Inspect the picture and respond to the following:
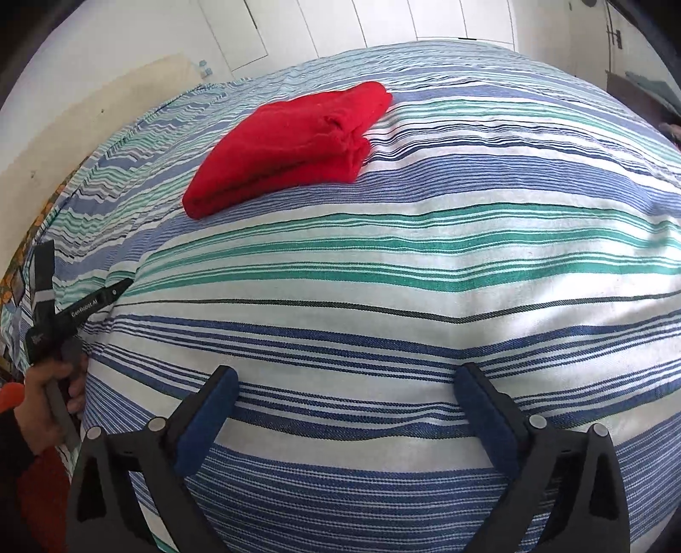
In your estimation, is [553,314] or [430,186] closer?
[553,314]

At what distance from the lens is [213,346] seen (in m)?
0.116

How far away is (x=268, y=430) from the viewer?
0.283 ft

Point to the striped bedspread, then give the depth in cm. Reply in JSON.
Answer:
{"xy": [426, 263], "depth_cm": 11.3}

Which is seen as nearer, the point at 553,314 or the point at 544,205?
the point at 553,314

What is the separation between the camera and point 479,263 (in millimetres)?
105

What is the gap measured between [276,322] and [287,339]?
0.011 m

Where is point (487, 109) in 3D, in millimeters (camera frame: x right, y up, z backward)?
(149, 189, -193)

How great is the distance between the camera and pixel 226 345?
0.374ft

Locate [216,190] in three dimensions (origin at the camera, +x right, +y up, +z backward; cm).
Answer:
(-11.1, 8.8, -19.6)

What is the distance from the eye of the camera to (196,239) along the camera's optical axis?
7.47 inches

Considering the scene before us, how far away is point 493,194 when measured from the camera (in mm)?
126

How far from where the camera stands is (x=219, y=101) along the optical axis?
0.856m

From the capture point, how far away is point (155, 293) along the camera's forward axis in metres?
0.162

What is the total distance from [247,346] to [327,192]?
115 millimetres

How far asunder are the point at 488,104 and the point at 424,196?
0.633 feet

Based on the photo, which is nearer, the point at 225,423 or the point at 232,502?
the point at 232,502

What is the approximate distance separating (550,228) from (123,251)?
0.429 meters
